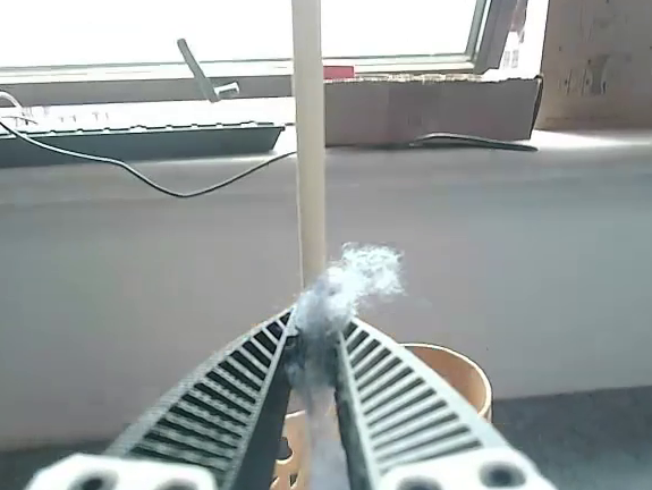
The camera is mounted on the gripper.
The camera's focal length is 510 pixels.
### Depth estimate for the point at (548,183), please. (Unit: centimetres) No need to be exact. Say it as you would aloud.
Forty-eight centimetres

### i need the depth for the point at (133,65)
(Unit: centimetres) No need to be exact. Say it as you would aloud.
Seventy-seven centimetres

### Check: the point at (211,319) nearer than 30 centimetres to camera? Yes or no?
No

### Has the point at (221,84) got more than 35 centimetres of space between it and the camera? Yes or no?
Yes

